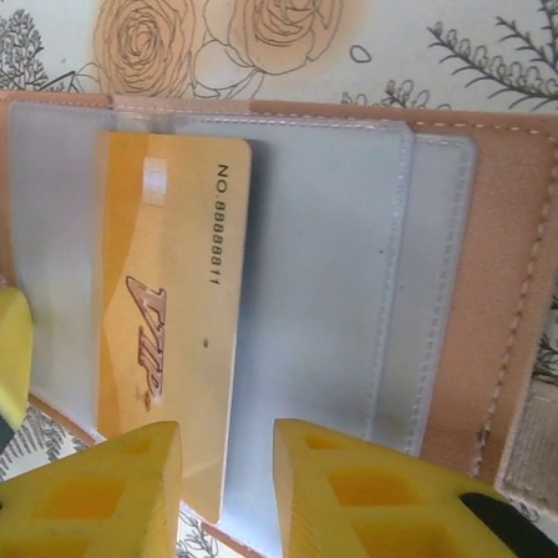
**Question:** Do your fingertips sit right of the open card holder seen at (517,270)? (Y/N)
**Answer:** N.

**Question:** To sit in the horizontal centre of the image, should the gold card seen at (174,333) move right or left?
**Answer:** right

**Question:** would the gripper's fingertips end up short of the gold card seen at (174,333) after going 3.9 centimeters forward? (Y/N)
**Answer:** N.

